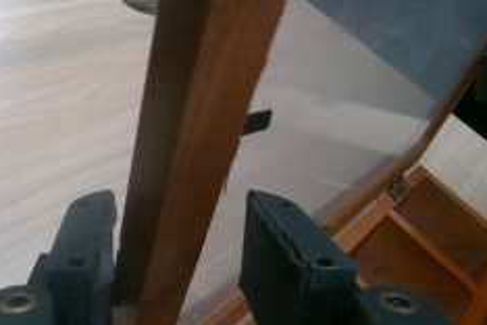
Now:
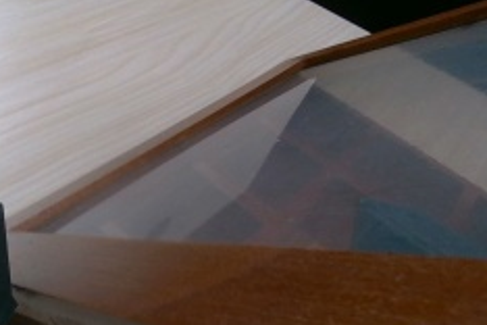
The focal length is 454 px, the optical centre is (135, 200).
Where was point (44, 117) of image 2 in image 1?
hidden
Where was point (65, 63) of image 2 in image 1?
hidden
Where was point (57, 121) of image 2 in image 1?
hidden
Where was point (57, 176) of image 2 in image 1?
hidden
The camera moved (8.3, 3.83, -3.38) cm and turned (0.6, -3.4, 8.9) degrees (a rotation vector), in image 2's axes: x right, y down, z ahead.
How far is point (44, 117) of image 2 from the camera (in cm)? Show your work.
Same point in image 1: hidden, so can't triangulate
Depth ~ 31.1 cm
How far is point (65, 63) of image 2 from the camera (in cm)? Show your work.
Same point in image 1: hidden, so can't triangulate
Depth ~ 35.6 cm
